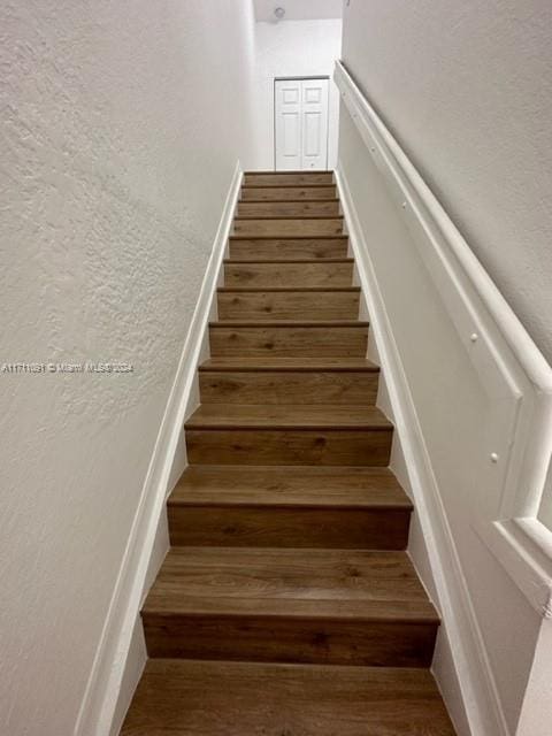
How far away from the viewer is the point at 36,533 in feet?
2.02

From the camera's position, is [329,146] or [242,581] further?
[329,146]

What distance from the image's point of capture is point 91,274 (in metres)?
0.79

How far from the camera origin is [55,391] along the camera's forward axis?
67 centimetres

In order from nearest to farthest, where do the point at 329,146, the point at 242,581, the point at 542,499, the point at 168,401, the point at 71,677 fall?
the point at 542,499
the point at 71,677
the point at 242,581
the point at 168,401
the point at 329,146

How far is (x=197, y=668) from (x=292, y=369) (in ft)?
3.30

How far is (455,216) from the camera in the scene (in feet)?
2.85

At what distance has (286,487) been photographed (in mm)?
1225

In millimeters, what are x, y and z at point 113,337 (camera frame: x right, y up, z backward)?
(-393, 74, -884)

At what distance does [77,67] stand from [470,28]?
85 cm

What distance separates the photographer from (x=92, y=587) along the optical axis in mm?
788

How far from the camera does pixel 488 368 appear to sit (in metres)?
0.68

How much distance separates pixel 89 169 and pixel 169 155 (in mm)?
580

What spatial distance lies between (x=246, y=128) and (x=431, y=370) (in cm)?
312

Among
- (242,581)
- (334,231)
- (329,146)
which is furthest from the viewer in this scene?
(329,146)

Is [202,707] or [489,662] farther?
[202,707]

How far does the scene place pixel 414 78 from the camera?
3.81 feet

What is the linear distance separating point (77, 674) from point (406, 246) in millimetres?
1414

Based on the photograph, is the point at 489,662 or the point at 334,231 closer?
the point at 489,662

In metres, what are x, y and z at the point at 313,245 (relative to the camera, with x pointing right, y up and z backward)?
(0.22, 0.71, -2.13)

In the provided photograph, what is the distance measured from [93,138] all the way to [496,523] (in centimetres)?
111

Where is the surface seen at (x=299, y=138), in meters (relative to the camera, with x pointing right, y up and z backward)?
(0.31, 2.98, -4.75)

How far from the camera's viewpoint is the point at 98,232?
82 centimetres
